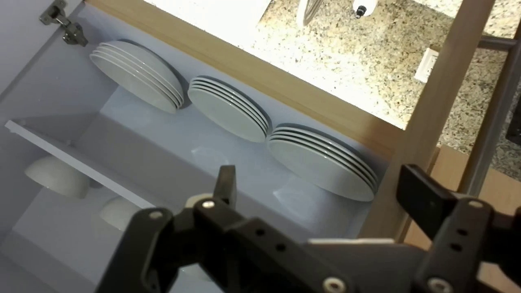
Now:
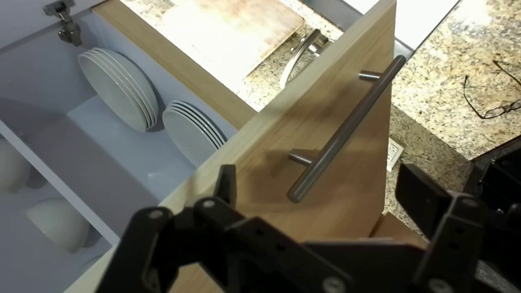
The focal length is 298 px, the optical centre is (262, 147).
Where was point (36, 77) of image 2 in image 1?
[59, 87]
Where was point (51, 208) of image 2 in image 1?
[118, 206]
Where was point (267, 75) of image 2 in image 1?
[281, 13]
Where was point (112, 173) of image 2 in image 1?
[159, 158]
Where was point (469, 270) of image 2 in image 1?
on the gripper
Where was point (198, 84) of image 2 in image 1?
[213, 56]
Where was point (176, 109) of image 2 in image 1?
[199, 86]
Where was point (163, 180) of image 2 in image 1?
[206, 153]
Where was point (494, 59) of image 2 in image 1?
out of view
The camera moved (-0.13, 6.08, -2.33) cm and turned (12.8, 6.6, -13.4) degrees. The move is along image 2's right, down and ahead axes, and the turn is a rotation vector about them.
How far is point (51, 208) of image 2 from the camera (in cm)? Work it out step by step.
In image 1: (118, 206)
Lens distortion: small
Without the rotation = (118, 206) rotated by (-12.8, -6.6, 13.4) degrees = (43, 241)
Shift in y = 241 - 208 = 33 px
Pixels from centre = 241 - 147 = 94 px
Depth = (focal length * move down - pixels from centre * move ahead) / shift = (298 * 6.08 - 94 * (-2.33)) / 33 = (1811.84 - (-219.02)) / 33 = 2030.86 / 33 = 61.5 cm
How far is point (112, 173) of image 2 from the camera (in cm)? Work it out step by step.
In image 1: (159, 158)
Lens distortion: small
Without the rotation = (159, 158) rotated by (-12.8, -6.6, 13.4) degrees = (108, 197)
Shift in y = 197 - 173 = 24 px
Pixels from centre = 197 - 147 = 50 px
Depth = (focal length * move down - pixels from centre * move ahead) / shift = (298 * 6.08 - 50 * (-2.33)) / 24 = (1811.84 - (-116.5)) / 24 = 1928.34 / 24 = 80.3 cm
